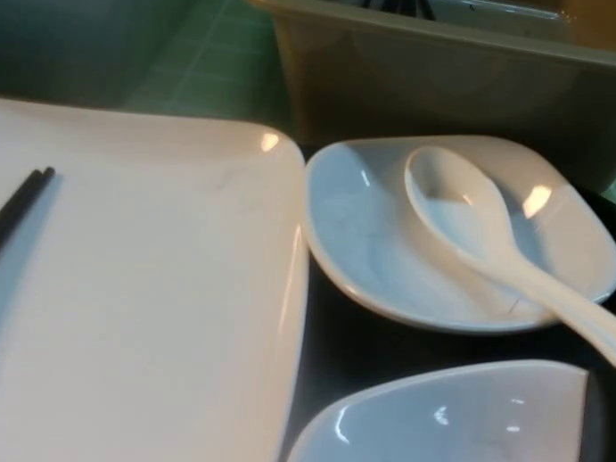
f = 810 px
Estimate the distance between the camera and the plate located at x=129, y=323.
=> 0.313m
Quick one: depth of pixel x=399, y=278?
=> 0.333m
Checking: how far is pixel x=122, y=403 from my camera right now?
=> 0.286m
